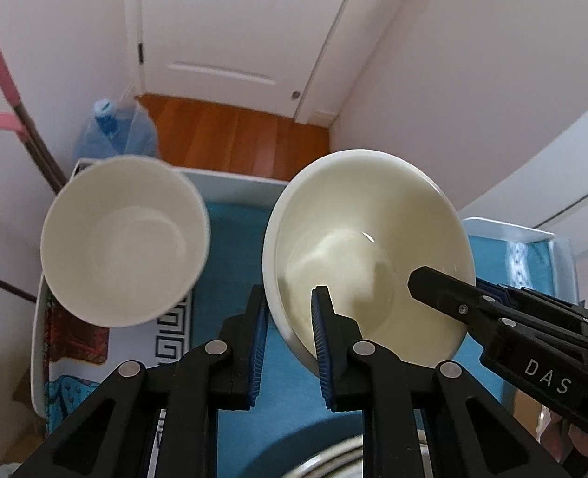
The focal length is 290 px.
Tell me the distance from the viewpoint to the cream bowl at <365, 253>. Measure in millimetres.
174 mm.
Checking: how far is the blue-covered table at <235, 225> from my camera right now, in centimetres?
25.0 cm.
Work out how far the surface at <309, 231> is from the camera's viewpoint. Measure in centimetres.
16.1 cm.
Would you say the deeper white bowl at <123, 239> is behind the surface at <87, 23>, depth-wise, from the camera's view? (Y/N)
N.
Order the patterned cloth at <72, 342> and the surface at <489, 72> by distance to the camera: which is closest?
The patterned cloth at <72, 342>.
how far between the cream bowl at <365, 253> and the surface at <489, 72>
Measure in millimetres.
530 mm.
